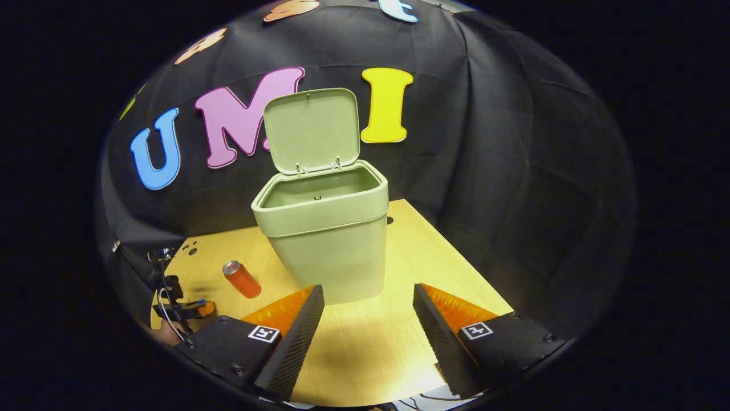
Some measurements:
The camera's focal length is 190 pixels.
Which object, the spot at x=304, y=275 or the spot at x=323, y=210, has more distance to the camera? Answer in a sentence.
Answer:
My answer is the spot at x=304, y=275.
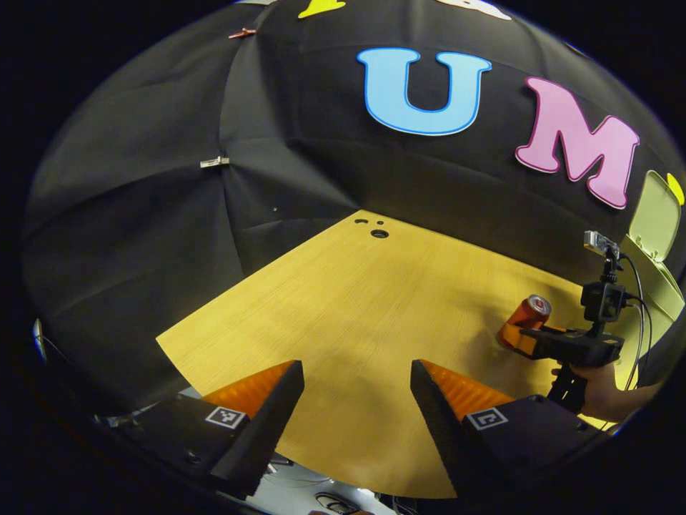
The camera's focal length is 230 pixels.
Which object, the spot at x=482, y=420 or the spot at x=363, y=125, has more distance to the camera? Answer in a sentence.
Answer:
My answer is the spot at x=363, y=125.
